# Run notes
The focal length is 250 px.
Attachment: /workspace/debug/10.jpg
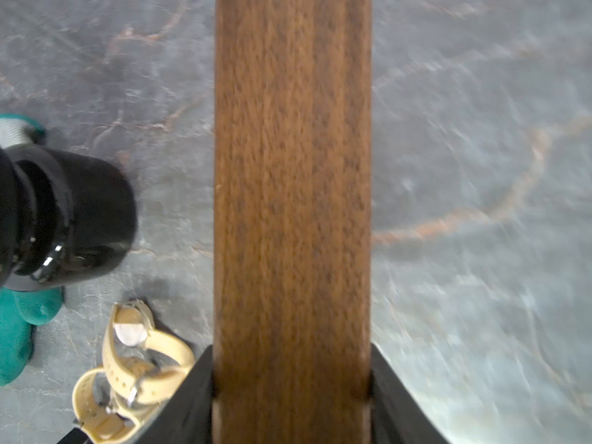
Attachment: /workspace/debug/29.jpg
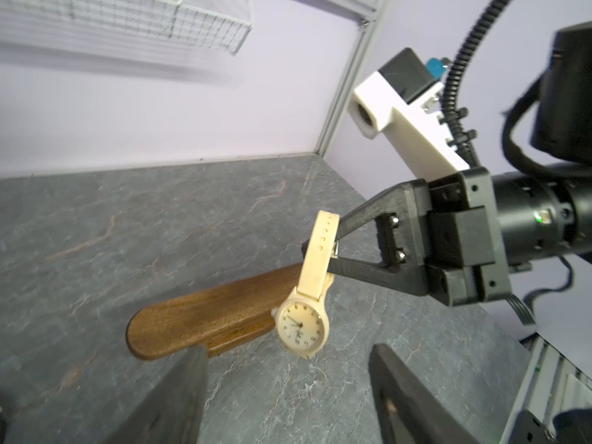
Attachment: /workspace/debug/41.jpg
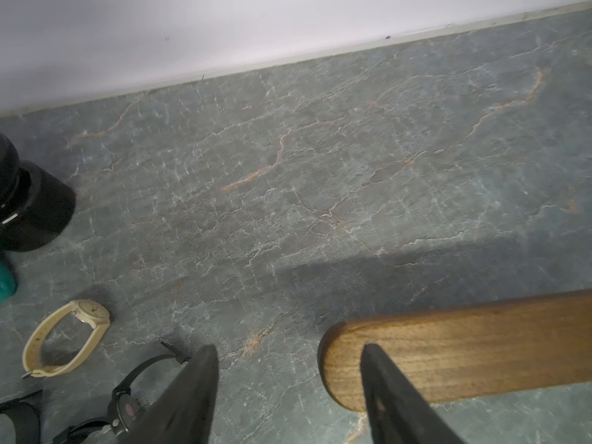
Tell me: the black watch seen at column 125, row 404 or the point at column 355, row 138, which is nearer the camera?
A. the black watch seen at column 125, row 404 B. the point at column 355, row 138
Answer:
A.
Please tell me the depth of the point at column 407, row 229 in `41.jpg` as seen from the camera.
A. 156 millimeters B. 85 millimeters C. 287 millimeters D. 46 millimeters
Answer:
C.
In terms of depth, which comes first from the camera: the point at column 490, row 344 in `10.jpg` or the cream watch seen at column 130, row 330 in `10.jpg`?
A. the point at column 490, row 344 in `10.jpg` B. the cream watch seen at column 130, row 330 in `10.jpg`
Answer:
A.
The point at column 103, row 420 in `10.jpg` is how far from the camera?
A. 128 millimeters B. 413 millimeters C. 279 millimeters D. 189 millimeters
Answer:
D.
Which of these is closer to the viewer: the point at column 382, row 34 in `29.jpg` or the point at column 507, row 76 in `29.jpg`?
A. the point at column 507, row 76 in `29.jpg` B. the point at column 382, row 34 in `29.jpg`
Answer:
A.
